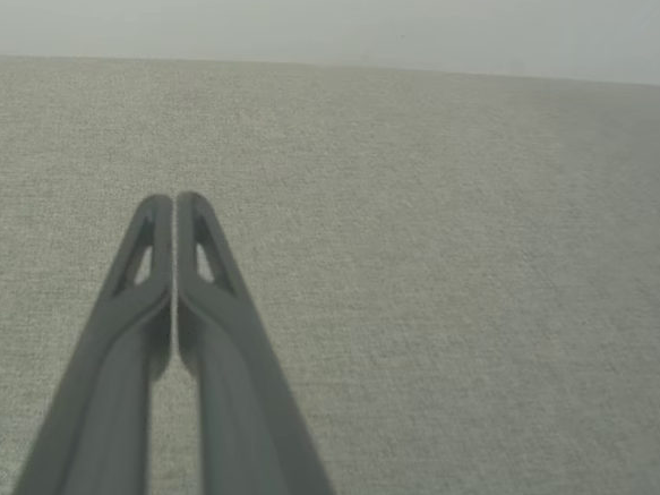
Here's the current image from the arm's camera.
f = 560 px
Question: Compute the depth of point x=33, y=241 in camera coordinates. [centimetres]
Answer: 24.1

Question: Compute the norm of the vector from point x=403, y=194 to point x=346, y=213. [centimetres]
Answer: 4.2

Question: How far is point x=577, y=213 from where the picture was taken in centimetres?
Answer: 35.6

